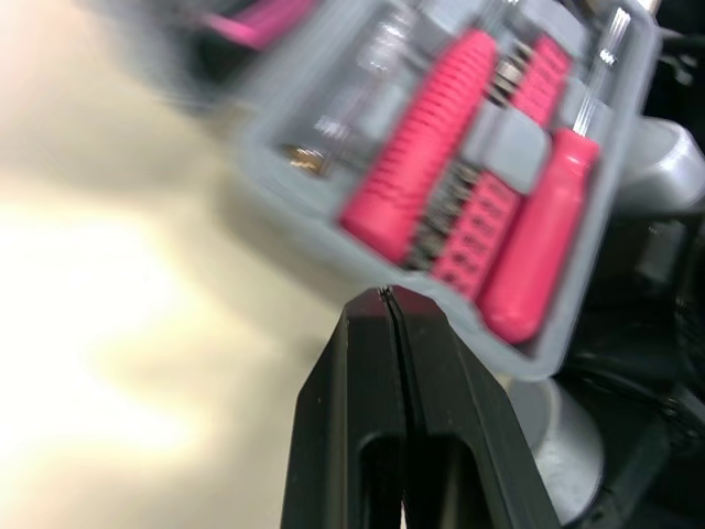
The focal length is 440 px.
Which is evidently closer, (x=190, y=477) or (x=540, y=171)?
(x=190, y=477)

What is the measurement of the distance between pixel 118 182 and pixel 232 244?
0.115 ft

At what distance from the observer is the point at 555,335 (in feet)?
0.43

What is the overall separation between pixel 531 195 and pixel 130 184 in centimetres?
12.2

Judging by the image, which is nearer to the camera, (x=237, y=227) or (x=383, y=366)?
(x=383, y=366)

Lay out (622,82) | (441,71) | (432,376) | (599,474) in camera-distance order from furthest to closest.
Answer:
(599,474) > (622,82) > (441,71) > (432,376)

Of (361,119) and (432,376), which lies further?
(361,119)

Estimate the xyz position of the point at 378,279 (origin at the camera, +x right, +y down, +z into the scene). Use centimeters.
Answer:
(0.9, 0.4, 12.2)

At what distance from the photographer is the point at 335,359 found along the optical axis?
0.07m

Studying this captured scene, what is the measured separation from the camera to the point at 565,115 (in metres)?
0.15

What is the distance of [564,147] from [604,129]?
2.7cm

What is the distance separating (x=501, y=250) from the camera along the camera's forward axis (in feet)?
0.44

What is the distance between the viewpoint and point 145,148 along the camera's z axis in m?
0.12

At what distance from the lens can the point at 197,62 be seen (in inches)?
4.68

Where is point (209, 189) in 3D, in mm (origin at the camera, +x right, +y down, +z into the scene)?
(-39, -22, 124)

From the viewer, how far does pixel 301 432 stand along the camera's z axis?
0.06 metres

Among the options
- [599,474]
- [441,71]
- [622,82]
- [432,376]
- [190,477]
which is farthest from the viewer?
[599,474]

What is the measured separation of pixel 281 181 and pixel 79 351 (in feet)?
0.22

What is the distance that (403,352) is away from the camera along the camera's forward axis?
6.6cm

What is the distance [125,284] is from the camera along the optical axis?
11.4 cm

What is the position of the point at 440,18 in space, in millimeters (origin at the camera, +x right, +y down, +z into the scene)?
(32, -84, 146)

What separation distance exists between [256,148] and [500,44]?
3.96 inches

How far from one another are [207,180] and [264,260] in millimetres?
28
